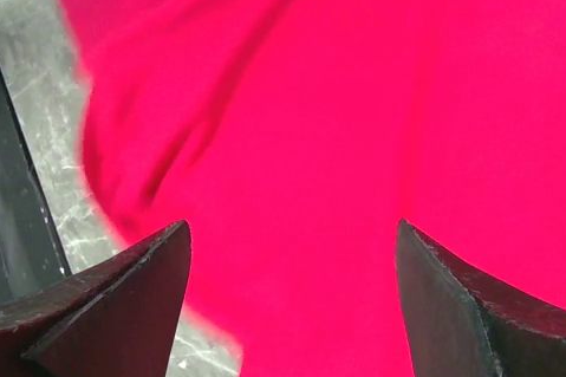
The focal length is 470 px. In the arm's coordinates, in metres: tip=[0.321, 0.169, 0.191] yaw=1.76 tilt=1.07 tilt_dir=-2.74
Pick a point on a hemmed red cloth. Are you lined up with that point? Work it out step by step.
Hemmed red cloth: pixel (319, 69)
Going straight down, the gripper lands at: (394, 241)
Offset right in the picture: about -0.052 m
Offset up in the picture: about 0.127 m
Picture right, in the arm's axes = (cos(yaw), sin(yaw)) = (cos(1.76), sin(1.76)) = (-0.188, 0.982)
Picture up, in the arm's axes = (-sin(yaw), cos(yaw)) = (-0.982, -0.188)
Move = offset right * picture right + offset up * picture up = -0.052 * (-0.188, 0.982) + 0.127 * (-0.982, -0.188) = (-0.115, -0.075) m
Goal = tip + move = (0.321, 0.169) + (-0.115, -0.075) = (0.206, 0.094) m
Length of the move = sqrt((-0.115)^2 + (-0.075)^2) = 0.137 m
Lined up (within 0.02 m)? 0.137 >= 0.02, so no
